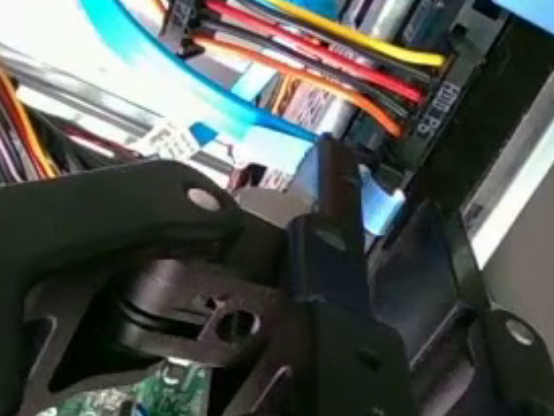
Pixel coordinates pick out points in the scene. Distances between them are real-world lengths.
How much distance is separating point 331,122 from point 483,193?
34mm

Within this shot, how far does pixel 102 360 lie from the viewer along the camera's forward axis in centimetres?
10.8

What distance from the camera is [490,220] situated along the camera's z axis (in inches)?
6.34

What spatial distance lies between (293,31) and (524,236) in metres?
0.17

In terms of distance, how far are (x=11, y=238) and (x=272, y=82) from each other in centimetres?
16.5

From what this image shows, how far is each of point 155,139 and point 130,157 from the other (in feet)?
0.18

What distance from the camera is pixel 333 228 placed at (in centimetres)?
11.7

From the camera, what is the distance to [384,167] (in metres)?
0.16

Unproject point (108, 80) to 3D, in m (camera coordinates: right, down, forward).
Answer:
(-0.063, -0.048, 0.309)

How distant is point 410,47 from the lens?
151 millimetres

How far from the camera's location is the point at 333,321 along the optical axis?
0.309 ft

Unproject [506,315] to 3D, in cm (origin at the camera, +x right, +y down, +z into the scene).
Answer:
(3.6, 1.7, 12.2)

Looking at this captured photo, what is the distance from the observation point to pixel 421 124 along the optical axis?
0.15m

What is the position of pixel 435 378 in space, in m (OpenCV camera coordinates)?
(0.025, 0.026, 0.122)

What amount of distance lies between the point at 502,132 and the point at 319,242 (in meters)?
0.06

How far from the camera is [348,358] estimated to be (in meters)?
0.09

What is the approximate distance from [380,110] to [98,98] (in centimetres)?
18.5

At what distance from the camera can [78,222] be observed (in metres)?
0.09
